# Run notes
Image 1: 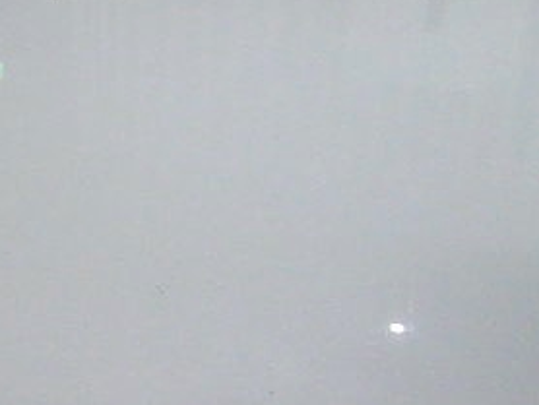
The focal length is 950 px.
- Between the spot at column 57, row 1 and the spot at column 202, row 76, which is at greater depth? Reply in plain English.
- That would be the spot at column 57, row 1.
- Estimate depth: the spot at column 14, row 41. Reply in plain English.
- The depth is 68.9cm.
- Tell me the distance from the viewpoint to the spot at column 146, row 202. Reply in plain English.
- Depth: 49.8cm.
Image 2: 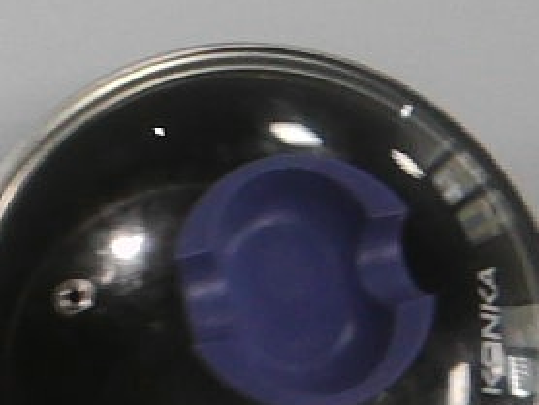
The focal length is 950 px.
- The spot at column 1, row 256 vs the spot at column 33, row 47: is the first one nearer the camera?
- yes
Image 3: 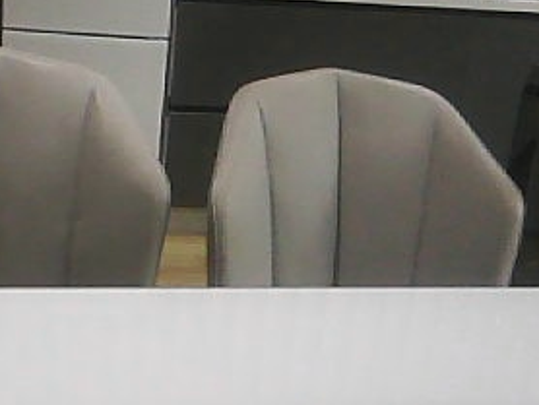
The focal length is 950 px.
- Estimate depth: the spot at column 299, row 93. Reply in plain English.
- The camera is 149.4cm from the spot at column 299, row 93.
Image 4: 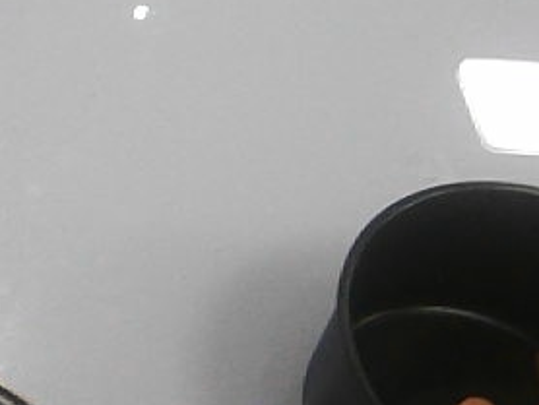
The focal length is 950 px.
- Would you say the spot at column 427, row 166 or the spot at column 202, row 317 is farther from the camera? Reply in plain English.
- The spot at column 427, row 166 is deeper.
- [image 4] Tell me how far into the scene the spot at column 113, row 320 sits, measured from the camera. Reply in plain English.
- 44.1cm, roughly.
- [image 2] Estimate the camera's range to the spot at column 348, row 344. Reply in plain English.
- The camera is 21.8cm from the spot at column 348, row 344.
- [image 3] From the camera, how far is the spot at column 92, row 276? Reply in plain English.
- I'd say 137.0cm.
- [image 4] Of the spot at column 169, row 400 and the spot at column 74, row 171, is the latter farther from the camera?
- yes
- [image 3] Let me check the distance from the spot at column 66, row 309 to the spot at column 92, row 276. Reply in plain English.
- Looks like 48.6cm.
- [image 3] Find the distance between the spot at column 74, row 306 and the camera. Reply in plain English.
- Looks like 89.6cm.
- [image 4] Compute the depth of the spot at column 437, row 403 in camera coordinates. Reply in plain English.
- The camera is 44.4cm from the spot at column 437, row 403.
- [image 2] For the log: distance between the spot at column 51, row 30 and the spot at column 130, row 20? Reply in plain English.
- 3.3cm or so.
